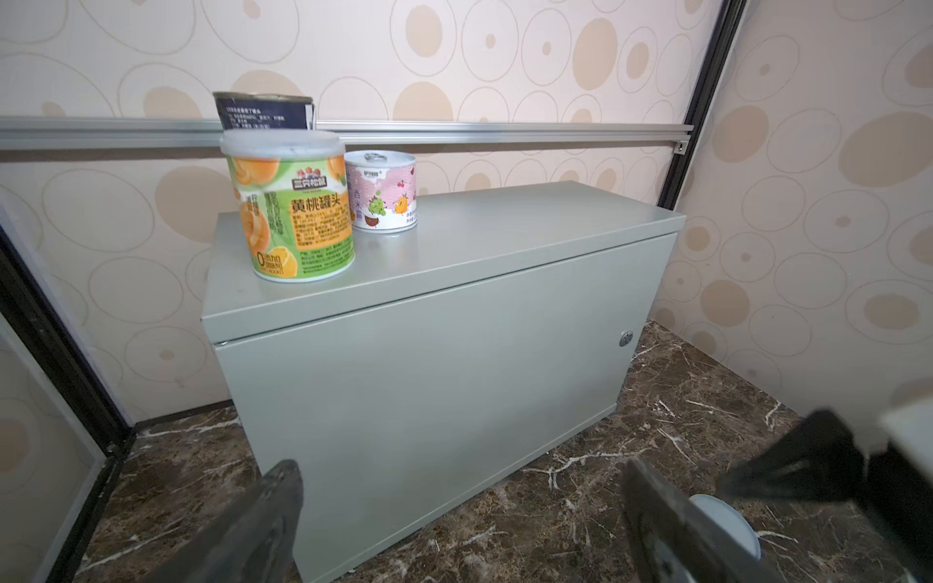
2 centimeters: is the orange label at <322, 227> wider than that? Reply YES or NO.
YES
Distance of the dark-blue can at <244, 110> relative to the orange label at <322, 227> (cm)?
roughly 11.4 centimeters
Which one is farther, camera-wise: the small pink-labelled tin can at <380, 171> or the orange label at <322, 227>?
the small pink-labelled tin can
what depth is the dark-blue can at <244, 110> at
I need it in cm.
roughly 24.9 centimeters
